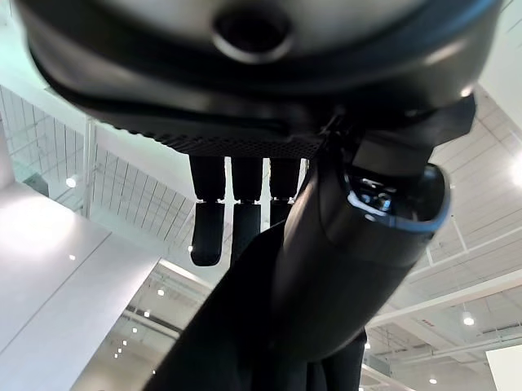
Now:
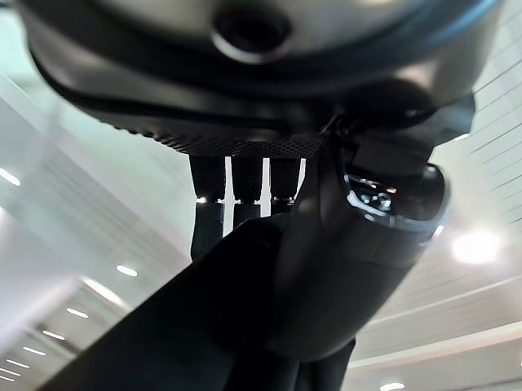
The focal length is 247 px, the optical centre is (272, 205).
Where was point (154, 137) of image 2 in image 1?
on the gripper
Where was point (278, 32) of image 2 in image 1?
on the gripper
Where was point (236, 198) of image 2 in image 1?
moved
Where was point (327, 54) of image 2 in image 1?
on the gripper
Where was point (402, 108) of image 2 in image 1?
on the gripper
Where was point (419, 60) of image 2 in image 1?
on the gripper
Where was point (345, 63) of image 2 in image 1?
on the gripper
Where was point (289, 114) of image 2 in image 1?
on the gripper
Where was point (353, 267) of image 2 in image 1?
on the gripper
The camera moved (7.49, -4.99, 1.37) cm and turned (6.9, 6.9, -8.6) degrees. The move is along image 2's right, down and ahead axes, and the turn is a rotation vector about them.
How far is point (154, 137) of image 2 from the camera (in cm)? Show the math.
Match in image 1: it moves with the camera, so can't triangulate
Depth ≈ 7.5 cm
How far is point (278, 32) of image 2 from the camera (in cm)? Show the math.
Match in image 1: it moves with the camera, so can't triangulate
Depth ≈ 4.5 cm
